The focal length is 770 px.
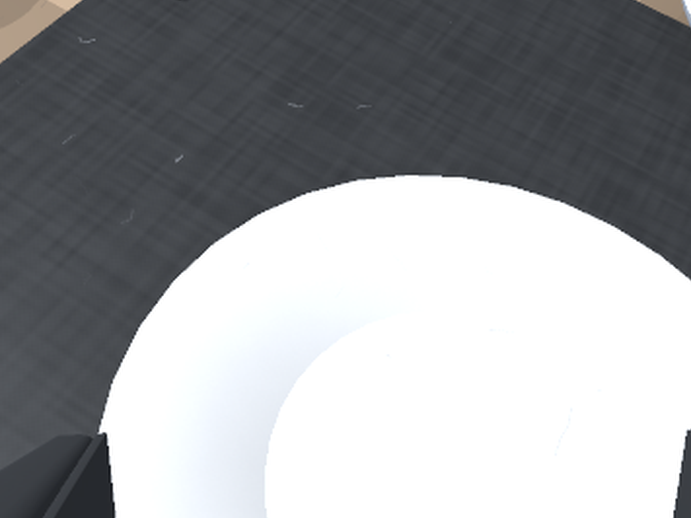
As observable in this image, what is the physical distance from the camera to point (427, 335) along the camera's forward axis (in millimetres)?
214

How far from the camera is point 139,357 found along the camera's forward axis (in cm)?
18.5

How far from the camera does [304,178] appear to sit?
24.5 cm

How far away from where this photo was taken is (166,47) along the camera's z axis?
0.267 meters

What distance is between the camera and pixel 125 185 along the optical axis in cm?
23.2

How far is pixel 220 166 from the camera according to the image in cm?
24.2
